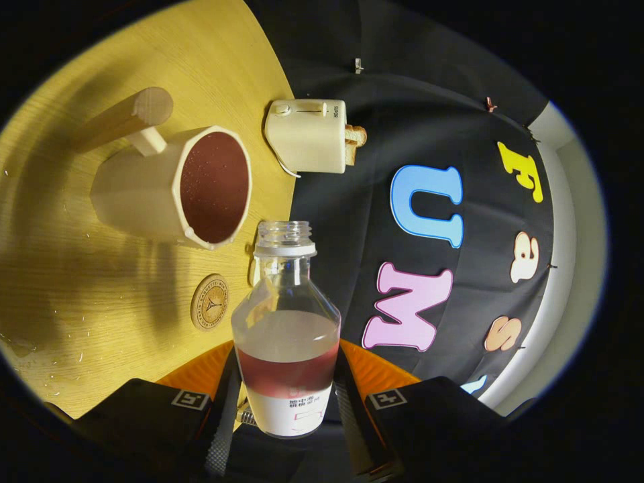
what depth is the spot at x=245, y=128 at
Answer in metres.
Roughly 0.33 metres
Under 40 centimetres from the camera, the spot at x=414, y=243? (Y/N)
N
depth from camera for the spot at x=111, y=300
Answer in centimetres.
Roughly 11 centimetres
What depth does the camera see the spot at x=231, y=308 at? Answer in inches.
Roughly 13 inches
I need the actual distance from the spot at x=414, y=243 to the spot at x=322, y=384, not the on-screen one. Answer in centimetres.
Roughly 71 centimetres
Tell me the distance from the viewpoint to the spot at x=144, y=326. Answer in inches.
Roughly 6 inches
